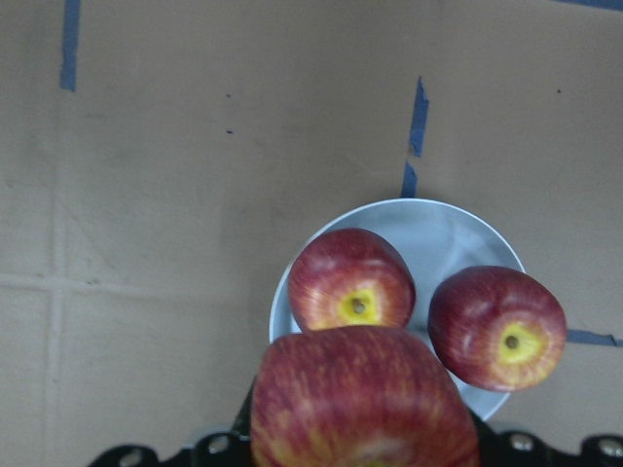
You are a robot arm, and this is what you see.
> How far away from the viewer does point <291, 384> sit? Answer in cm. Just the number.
12.1
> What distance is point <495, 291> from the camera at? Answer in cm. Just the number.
26.2
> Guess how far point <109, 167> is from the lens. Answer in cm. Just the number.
30.1
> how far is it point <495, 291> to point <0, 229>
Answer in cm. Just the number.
32.3
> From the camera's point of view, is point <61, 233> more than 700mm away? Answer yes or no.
no
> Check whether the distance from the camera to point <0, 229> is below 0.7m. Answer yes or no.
yes
